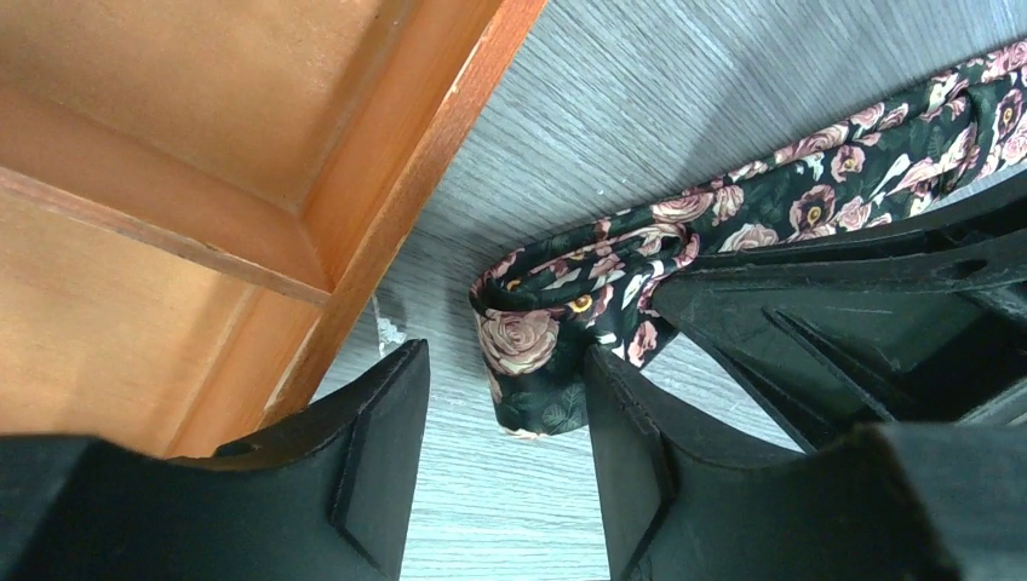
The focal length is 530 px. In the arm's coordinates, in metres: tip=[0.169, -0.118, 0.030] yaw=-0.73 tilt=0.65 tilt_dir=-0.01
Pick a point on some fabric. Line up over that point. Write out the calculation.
Fabric: at (561, 297)
Spot straight below the gripper: (504, 356)
Error right in the image ≈ 0.017 m
Error up in the image ≈ 0.015 m
Image right, in the arm's axes = (cos(yaw), sin(yaw)) = (cos(-0.73), sin(-0.73)) = (0.745, -0.667)
Image up, in the arm's axes = (-sin(yaw), cos(yaw)) = (0.667, 0.745)
Move = error right · image right + error up · image up = 0.017 · (0.745, -0.667) + 0.015 · (0.667, 0.745) = (0.023, 0.000) m
Target = tip + move = (0.169, -0.118) + (0.023, 0.000) = (0.192, -0.118) m
Length of the move = √(0.023² + 0.000²) = 0.023 m
Lined up to begin with (within 0.02 m)? 0.023 ≥ 0.02, so no
